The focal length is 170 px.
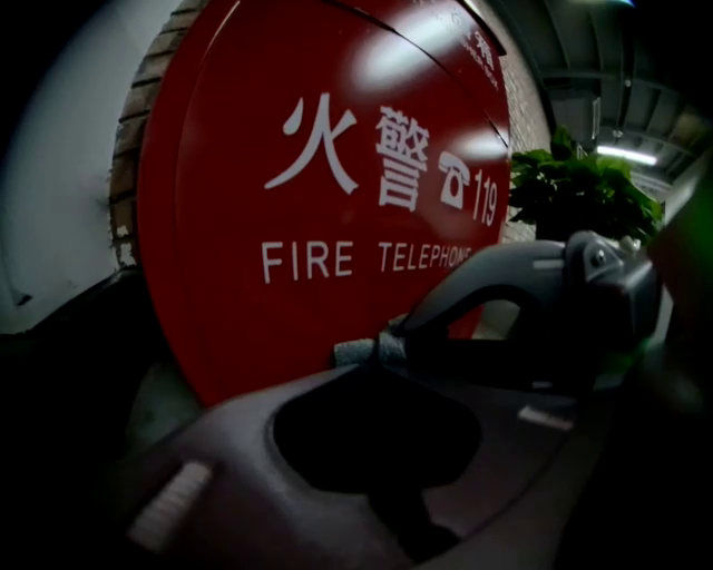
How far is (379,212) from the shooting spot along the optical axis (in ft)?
0.285

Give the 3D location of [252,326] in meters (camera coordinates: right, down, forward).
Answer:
(-0.053, 0.021, 0.070)

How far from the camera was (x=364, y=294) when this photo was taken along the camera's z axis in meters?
0.101

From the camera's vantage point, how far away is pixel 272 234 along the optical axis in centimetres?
6.3

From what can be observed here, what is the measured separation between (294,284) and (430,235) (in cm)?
9.7

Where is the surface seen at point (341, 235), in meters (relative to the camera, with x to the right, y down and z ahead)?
(-0.011, -0.023, 0.080)

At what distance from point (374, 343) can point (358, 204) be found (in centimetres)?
8.6

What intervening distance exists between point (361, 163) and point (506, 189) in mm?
233

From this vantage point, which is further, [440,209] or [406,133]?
[440,209]

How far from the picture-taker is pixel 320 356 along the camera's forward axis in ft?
0.323

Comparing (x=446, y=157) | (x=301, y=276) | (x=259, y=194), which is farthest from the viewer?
(x=446, y=157)

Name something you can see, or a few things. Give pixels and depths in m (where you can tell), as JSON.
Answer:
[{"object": "leafy plant", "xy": [579, 195]}, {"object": "metal fire extinguisher box", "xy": [223, 188], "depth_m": 0.047}]

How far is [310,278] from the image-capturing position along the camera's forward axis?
79mm

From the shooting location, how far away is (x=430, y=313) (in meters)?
0.098

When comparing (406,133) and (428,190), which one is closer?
(406,133)

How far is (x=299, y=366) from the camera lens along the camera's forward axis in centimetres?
9.2

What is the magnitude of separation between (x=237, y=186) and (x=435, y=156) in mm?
116

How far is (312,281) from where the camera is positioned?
0.262 feet
